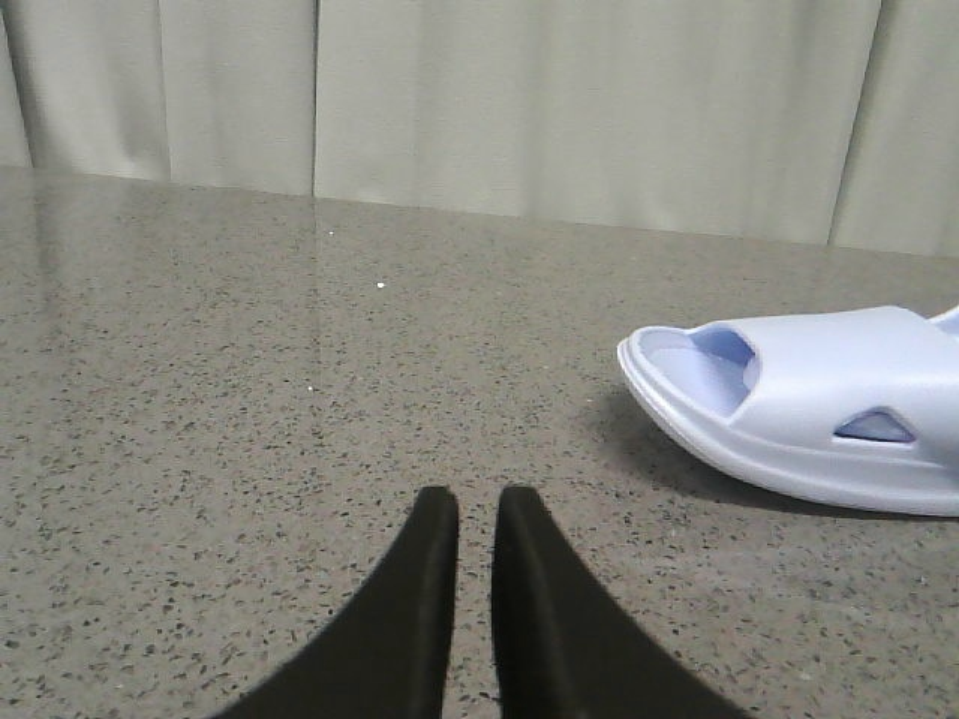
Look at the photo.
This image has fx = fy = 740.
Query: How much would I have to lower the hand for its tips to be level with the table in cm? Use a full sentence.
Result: The tool tip's height over the table is 8.7 centimetres.
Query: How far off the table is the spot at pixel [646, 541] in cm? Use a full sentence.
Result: Measured up from the table, the spot at pixel [646, 541] is at 0.0 centimetres.
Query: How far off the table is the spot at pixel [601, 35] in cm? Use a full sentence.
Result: Relative to the table, the height of the spot at pixel [601, 35] is 14.5 centimetres.
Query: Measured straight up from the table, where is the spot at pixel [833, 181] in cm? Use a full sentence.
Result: Measured up from the table, the spot at pixel [833, 181] is at 5.1 centimetres.
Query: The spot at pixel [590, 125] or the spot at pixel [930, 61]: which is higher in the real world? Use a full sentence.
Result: Of the spot at pixel [590, 125] and the spot at pixel [930, 61], the spot at pixel [930, 61] is higher.
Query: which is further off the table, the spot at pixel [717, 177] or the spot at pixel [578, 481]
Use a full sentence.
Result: Of the spot at pixel [717, 177] and the spot at pixel [578, 481], the spot at pixel [717, 177] is higher.
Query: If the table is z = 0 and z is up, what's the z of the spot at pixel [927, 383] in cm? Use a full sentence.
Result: Measured up from the table, the spot at pixel [927, 383] is at 5.4 centimetres.
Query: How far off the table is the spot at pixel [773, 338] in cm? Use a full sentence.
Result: Relative to the table, the height of the spot at pixel [773, 338] is 5.1 centimetres.
